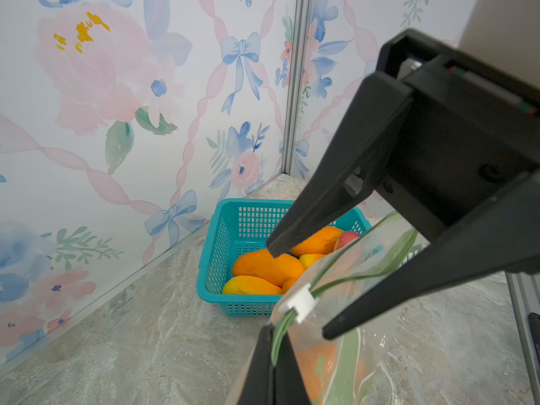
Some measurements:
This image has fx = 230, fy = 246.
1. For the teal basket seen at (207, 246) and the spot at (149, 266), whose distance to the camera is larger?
spot at (149, 266)
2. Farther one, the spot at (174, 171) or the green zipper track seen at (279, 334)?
spot at (174, 171)
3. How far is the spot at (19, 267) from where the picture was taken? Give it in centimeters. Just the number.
34.9
